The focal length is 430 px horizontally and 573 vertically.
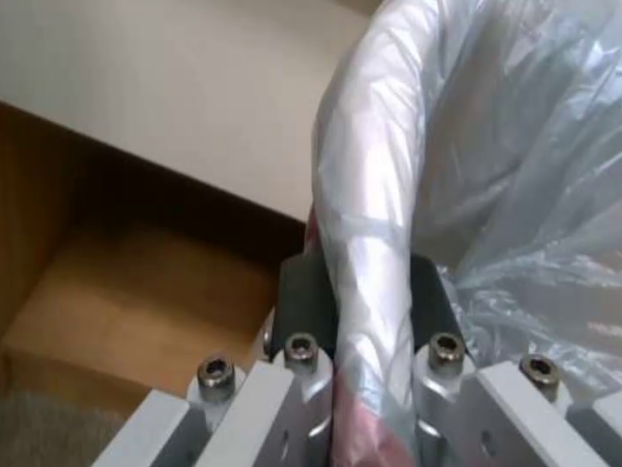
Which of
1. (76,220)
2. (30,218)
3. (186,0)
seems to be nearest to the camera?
(186,0)

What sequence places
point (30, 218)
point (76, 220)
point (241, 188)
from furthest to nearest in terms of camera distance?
point (76, 220) → point (30, 218) → point (241, 188)

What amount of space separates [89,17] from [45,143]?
0.19 m

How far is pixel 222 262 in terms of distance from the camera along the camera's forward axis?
2.014ft

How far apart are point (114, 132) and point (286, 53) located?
0.444 feet

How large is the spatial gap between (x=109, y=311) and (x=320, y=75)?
355 mm

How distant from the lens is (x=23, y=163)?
385mm

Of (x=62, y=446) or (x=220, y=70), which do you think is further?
(x=62, y=446)

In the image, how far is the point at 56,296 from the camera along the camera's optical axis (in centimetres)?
48.2

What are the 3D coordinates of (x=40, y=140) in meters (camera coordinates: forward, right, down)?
(0.405, -0.260, -0.067)

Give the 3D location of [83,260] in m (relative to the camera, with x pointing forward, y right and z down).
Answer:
(0.526, -0.283, 0.025)

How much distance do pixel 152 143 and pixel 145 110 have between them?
20 mm

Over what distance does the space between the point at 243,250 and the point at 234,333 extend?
4.91 inches

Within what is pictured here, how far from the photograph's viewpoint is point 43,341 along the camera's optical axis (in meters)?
0.45

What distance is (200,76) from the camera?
0.29 metres

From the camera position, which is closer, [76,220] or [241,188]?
[241,188]

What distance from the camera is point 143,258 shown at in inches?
22.24

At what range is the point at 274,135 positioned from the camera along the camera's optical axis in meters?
0.31

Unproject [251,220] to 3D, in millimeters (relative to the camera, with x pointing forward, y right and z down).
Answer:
(688, -96, -15)

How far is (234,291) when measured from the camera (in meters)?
0.59

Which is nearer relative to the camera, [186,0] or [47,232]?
[186,0]

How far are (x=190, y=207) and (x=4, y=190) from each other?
305 mm

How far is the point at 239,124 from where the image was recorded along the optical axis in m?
0.30
